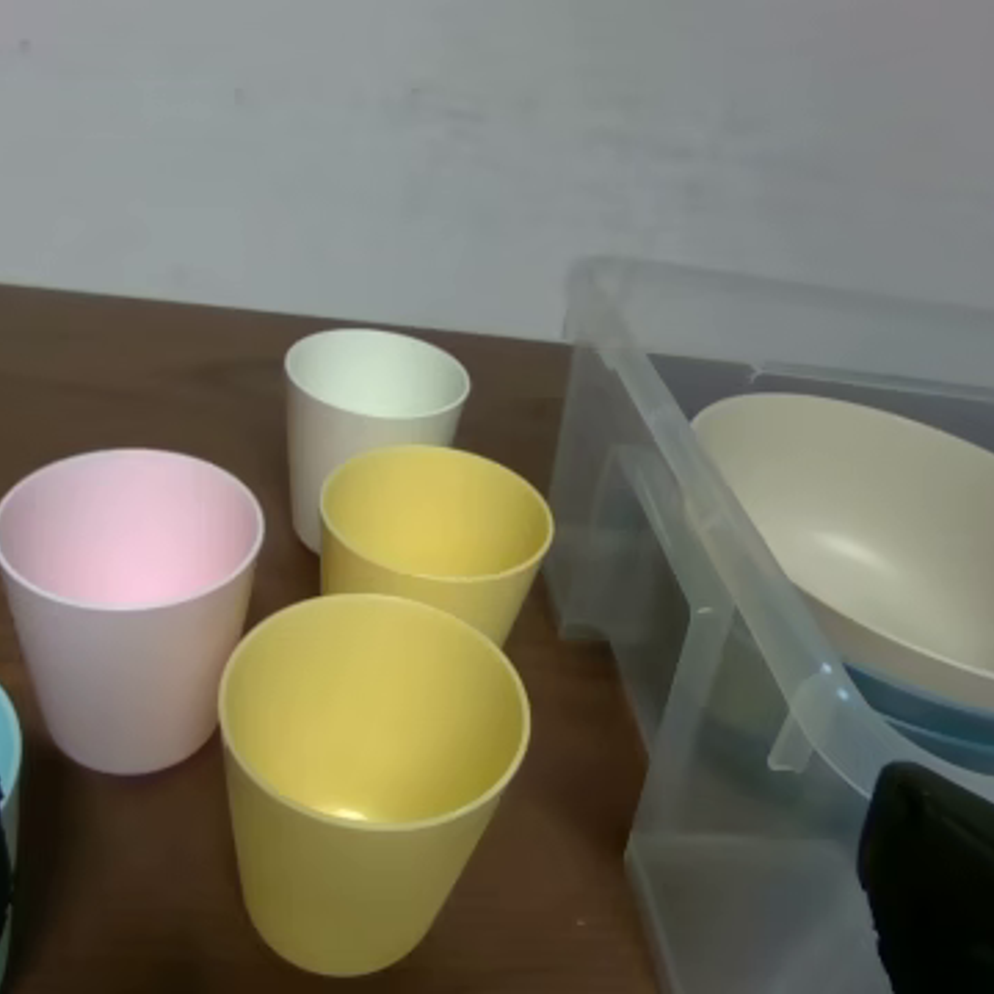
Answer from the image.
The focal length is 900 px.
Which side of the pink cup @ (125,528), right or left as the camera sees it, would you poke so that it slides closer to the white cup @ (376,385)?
left
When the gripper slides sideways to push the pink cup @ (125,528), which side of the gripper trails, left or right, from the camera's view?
right
